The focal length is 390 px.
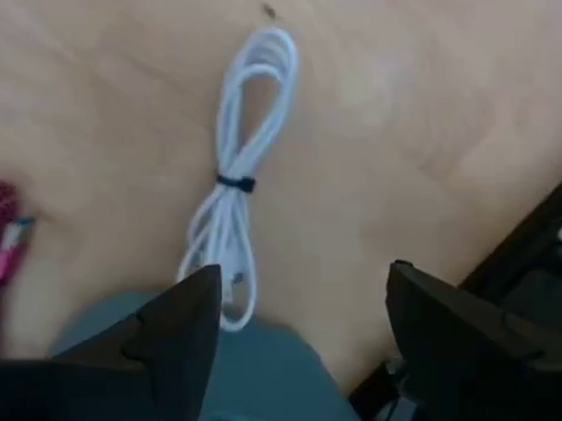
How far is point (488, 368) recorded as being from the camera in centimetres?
6.5

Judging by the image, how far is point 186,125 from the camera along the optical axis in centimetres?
17.2

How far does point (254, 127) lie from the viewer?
0.180m

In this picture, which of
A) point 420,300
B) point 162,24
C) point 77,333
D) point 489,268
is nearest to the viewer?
point 420,300

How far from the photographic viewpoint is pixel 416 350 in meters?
0.090

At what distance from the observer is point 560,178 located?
0.790ft

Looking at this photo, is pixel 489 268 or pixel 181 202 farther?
pixel 489 268

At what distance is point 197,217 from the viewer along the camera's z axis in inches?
7.43

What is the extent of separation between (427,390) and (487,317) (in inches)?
0.93

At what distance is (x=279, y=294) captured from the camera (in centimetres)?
22.7

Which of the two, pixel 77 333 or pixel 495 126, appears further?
pixel 495 126

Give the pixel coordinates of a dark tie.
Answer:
(237, 182)

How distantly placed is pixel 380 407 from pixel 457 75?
0.213m

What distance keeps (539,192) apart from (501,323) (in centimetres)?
20.9

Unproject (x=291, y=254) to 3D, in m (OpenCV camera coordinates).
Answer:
(0.006, 0.024, 0.217)

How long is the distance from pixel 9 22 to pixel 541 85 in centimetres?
24.6

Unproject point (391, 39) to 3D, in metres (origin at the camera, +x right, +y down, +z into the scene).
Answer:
(0.050, -0.077, 0.178)

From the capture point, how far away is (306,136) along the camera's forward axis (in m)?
0.189
